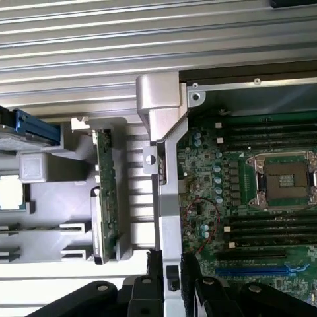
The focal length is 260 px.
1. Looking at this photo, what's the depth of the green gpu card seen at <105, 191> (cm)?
31.3 centimetres
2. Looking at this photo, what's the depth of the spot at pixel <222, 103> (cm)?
28.2 centimetres
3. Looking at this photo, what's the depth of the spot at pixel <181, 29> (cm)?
39.7 centimetres
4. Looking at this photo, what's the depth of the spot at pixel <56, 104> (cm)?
39.8 centimetres
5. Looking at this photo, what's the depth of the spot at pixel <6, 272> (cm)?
38.2 centimetres
